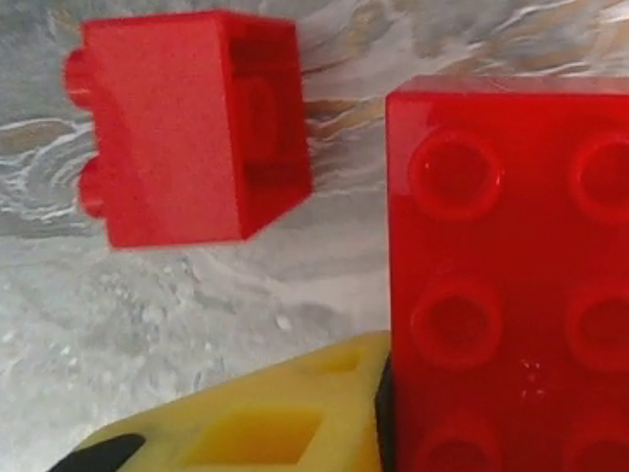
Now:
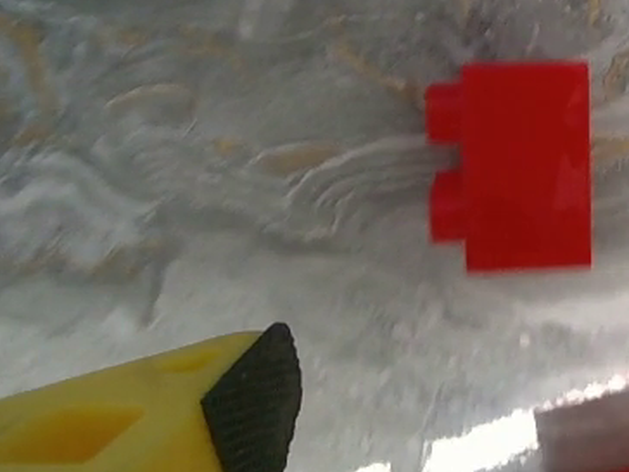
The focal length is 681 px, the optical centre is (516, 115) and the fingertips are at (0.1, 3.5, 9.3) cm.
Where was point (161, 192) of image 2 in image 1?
out of view
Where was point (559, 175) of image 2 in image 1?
[199, 138]
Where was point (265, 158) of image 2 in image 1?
out of view
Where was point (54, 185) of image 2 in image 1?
out of view
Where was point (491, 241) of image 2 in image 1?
[132, 216]
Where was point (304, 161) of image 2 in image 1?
[36, 139]
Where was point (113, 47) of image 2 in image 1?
out of view
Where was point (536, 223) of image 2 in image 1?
[179, 194]
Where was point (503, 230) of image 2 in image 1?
[144, 204]
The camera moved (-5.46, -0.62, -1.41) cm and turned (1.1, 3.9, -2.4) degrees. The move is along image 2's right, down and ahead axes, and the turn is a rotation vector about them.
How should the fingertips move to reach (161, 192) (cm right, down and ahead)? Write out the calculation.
Match in image 1: out of view, so can't triangulate
Depth by eye ≈ 12.7 cm
Right of the camera = (x - centre x) × depth / focal length = (161 - 516) × 12.7 / 681 = -6.6 cm
Down from the camera = (y - centre y) × depth / focal length = (192 - 115) × 12.7 / 681 = 1.4 cm
Offset = (right, down, depth) - fingertips = (-6.6, 1.4, 12.7) - (0.1, 3.5, 9.3) = (-6.7, -2.1, 3.4) cm
Is that point where the fingertips would close? no
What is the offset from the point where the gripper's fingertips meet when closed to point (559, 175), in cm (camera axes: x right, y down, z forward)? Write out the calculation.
Match in image 1: (199, 138)
Lens distortion: small
Without the rotation = (199, 138) rotated by (-1.1, -3.9, 2.4) degrees = (139, 137)
Shift in x = 139 - 559 = -420 px
Pixels from centre = 139 - 516 = -377 px
Depth = (focal length × move right - pixels from centre × move ahead) / shift = (681 × (-5.46) - (-377) × (-1.41)) / (-420) = (-3718.26 - 531.57) / (-420) = -4249.83 / (-420) = 10.1 cm
Right of the camera = (x - centre x) × depth / focal length = (559 - 516) × 10.1 / 681 = 0.6 cm
Down from the camera = (y - centre y) × depth / focal length = (175 - 115) × 10.1 / 681 = 0.9 cm
Offset = (right, down, depth) - fingertips = (0.6, 0.9, 10.1) - (0.1, 3.5, 9.3) = (0.5, -2.6, 0.8) cm
Is that point where the fingertips would close? no
